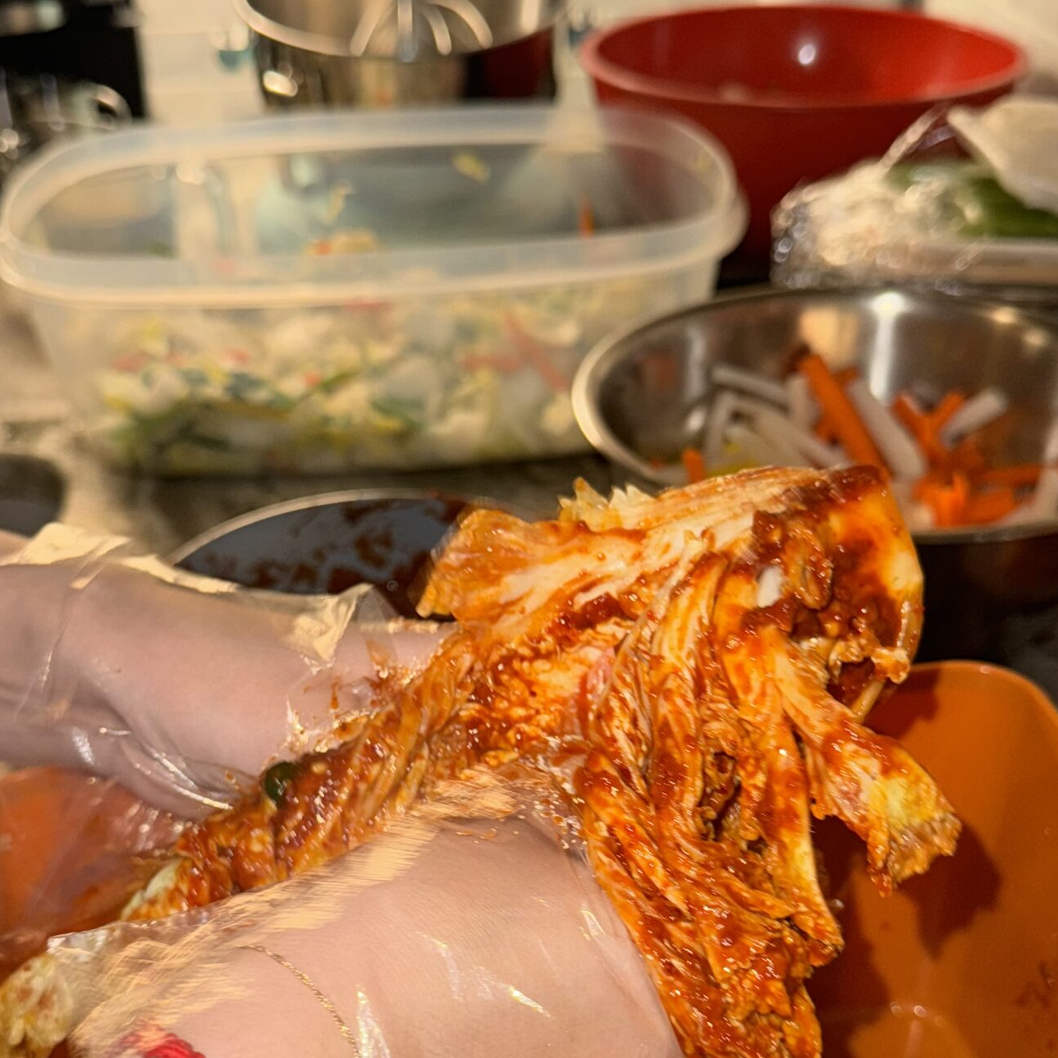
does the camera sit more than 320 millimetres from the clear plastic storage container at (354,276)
yes
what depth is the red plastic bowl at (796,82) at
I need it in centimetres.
110.1
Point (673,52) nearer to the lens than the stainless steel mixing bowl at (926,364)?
no
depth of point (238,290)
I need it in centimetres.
76.6
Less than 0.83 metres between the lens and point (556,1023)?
yes
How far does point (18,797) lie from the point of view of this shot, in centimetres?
62.3
